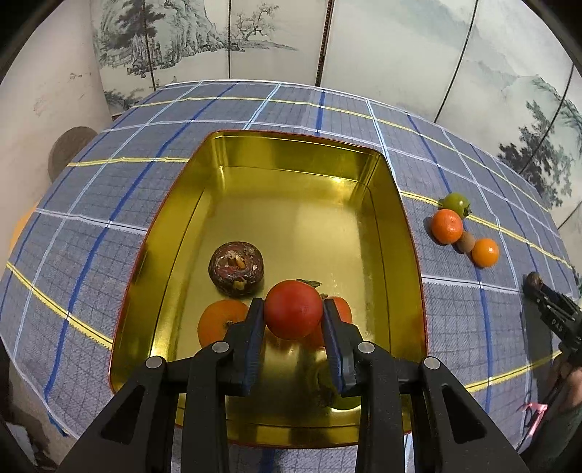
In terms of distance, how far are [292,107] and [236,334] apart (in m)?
0.386

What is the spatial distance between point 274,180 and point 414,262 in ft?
0.520

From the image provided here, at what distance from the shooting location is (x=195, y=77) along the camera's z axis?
0.840m

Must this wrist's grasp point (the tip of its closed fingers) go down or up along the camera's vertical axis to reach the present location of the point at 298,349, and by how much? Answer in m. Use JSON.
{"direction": "down", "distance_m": 0.036}

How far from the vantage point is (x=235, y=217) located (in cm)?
19.7

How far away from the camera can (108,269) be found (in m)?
0.155

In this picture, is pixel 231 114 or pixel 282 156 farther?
pixel 231 114

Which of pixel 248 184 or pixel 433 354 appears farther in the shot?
pixel 248 184

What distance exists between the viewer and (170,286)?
15.5 centimetres

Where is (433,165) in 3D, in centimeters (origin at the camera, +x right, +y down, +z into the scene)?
(23.3, -13.3, 29.5)

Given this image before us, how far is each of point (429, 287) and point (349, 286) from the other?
3.24 inches

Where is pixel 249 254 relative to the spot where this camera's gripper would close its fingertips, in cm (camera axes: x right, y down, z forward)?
(-2.9, -2.9, 2.2)

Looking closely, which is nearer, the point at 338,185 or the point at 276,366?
the point at 276,366

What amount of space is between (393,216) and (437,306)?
9.3 cm

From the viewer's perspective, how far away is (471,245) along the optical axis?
0.614ft

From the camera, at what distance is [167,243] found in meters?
0.150

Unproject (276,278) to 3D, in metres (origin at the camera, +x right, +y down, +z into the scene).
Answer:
(-0.011, 0.025, 0.170)

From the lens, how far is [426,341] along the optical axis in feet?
0.334

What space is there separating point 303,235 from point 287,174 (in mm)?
80

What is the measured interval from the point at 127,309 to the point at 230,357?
0.079 meters

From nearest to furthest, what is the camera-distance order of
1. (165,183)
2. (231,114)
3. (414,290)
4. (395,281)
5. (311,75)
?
(414,290)
(395,281)
(165,183)
(231,114)
(311,75)

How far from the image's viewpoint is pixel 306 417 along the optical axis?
0.381 ft

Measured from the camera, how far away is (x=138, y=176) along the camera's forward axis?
0.222 m

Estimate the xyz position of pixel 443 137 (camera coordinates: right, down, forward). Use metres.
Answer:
(0.348, -0.249, 0.381)

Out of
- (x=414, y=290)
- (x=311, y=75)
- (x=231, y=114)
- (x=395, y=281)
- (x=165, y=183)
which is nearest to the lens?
(x=414, y=290)

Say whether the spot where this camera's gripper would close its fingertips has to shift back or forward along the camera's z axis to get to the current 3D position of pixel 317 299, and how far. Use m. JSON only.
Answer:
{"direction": "back", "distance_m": 0.027}

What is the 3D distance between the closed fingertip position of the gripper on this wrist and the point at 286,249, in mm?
63
